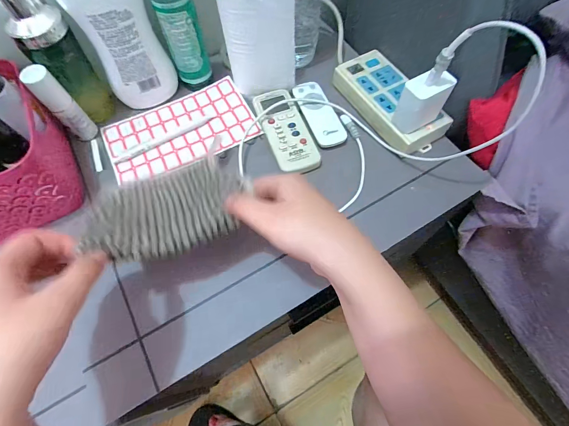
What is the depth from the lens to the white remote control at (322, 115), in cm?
43.0
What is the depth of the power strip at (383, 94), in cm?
42.3
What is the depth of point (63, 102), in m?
0.37
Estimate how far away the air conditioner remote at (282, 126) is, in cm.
41.7
